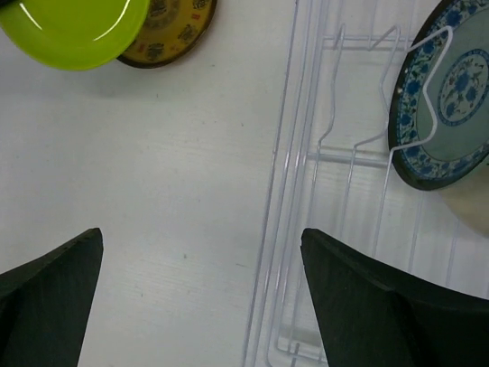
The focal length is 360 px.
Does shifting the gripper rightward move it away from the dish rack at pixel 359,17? nope
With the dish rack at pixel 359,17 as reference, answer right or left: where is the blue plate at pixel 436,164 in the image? right
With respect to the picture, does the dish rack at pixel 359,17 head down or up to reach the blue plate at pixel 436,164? down
